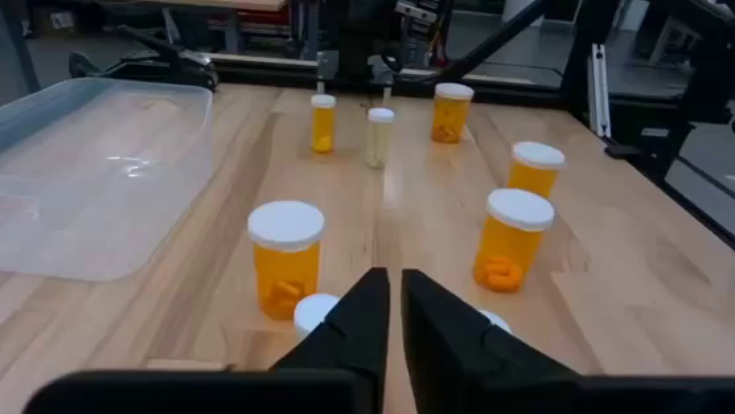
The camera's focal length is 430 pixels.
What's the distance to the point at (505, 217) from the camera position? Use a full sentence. From where the picture was taken, the point at (505, 217) is about 0.292 meters away.
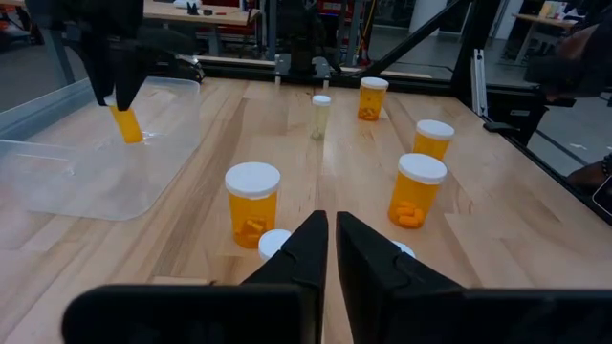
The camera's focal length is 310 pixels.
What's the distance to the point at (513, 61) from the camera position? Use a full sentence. From where the picture was taken, the point at (513, 61) is about 3.968 meters away.
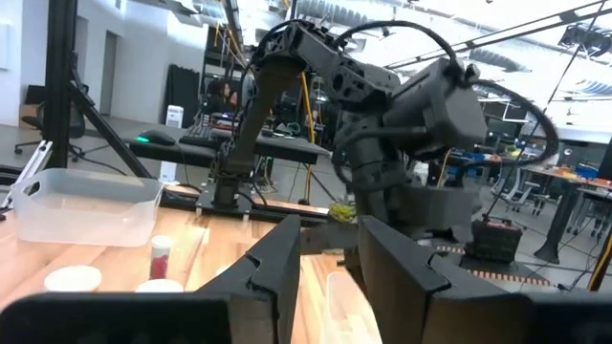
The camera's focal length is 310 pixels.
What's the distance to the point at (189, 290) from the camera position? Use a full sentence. From where the picture was taken, the point at (189, 290) is about 0.409 meters away.
